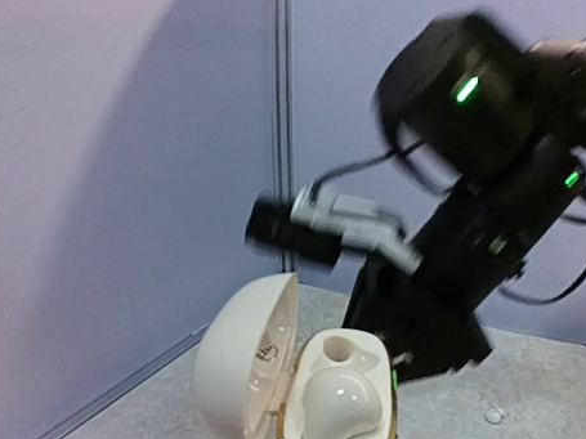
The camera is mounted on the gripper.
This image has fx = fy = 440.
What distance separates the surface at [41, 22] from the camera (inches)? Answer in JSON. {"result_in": 17.1}
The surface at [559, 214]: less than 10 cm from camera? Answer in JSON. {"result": false}
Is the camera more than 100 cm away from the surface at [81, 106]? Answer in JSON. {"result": false}
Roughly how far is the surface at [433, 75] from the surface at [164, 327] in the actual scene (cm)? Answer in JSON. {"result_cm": 63.5}
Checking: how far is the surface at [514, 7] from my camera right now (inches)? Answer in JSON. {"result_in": 23.6}
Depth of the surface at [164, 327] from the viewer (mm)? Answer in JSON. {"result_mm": 694}
